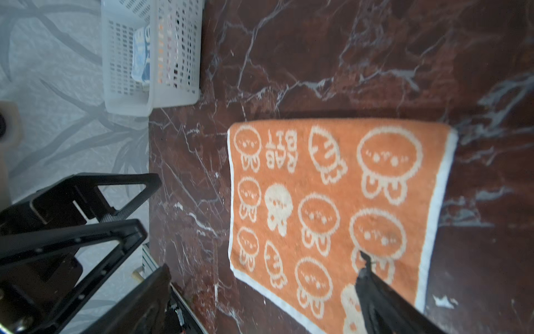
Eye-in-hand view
<question>In which direction and by how much should the end effector translate sideways to align with the white basket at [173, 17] (meters)? No need to be exact.</question>
<answer>Left by 0.13 m.</answer>
<question>Relative to my fingertips, how far to the side is the towel at [338, 186] (meters)? No need to be exact.</question>
<answer>Right by 0.09 m.</answer>
<question>Along the approach vector, what's the offset from the TCP to the towel at [338, 186] (meters)? No need to be exact.</question>
<answer>~0.11 m.</answer>
<question>What is the forward (approach-axis) distance from the jaw tips to the white basket (meters)? No need to be exact.</question>
<answer>~0.31 m.</answer>
<question>Is the white basket higher or lower than the gripper's aim point in the wrist camera, and by what distance (meters)? No need to be exact.</question>
<answer>Up by 0.15 m.</answer>
